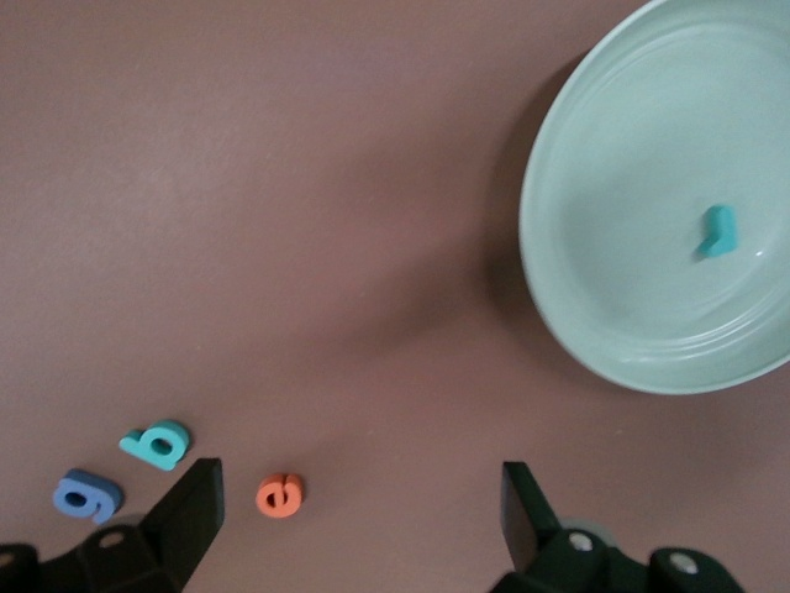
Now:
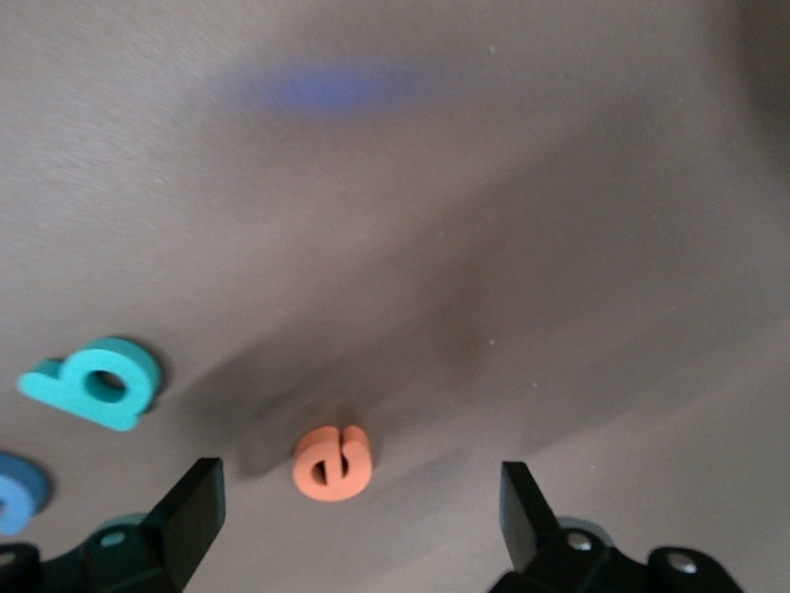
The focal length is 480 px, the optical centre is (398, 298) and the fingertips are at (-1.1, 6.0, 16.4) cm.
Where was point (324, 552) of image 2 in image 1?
[272, 549]
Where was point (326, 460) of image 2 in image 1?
[275, 492]
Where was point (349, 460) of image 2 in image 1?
[288, 493]
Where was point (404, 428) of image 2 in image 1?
[321, 477]
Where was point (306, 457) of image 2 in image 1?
[264, 490]
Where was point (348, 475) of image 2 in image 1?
[287, 502]
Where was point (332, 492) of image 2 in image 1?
[278, 512]
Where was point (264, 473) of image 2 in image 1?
[240, 500]
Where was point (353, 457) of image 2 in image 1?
[290, 492]
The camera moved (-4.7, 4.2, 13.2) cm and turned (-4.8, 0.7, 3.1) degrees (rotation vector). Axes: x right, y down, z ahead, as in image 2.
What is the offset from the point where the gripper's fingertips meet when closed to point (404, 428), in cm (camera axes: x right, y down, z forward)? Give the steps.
Match in image 1: (321, 477)
Lens distortion: small
Without the rotation = (321, 477) rotated by (4.8, -0.7, -3.1) degrees = (326, 437)
Parallax in x = 326 - 404 = -78 px
Pixels from centre = 326 - 398 = -72 px
Depth = (focal length · move right - pixels from centre · move ahead) / parallax = (480 · (-4.7) - (-72) · 13.2) / (-78) = (-2256 - (-950.4)) / (-78) = -1305.6 / (-78) = 16.7 cm
Right of the camera = (x - centre x) · depth / focal length = (404 - 398) · 16.7 / 480 = 0.2 cm
Down from the camera = (y - centre y) · depth / focal length = (428 - 298) · 16.7 / 480 = 4.5 cm
From the fingertips = (right, down, depth) - fingertips = (0.2, 4.5, 16.7) - (-1.1, 6.0, 16.4) = (1.3, -1.5, 0.3) cm
Between the fingers? maybe
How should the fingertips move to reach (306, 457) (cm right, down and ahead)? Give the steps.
Match in image 1: (264, 490)
Lens distortion: small, but there's too little parallax to triangulate reliably
Depth by eye ≈ 15.3 cm
Right of the camera = (x - centre x) · depth / focal length = (306 - 398) · 15.3 / 480 = -2.9 cm
Down from the camera = (y - centre y) · depth / focal length = (457 - 298) · 15.3 / 480 = 5.1 cm
From the fingertips = (right, down, depth) - fingertips = (-2.9, 5.1, 15.3) - (-1.1, 6.0, 16.4) = (-1.8, -0.9, -1.1) cm
Between the fingers? maybe
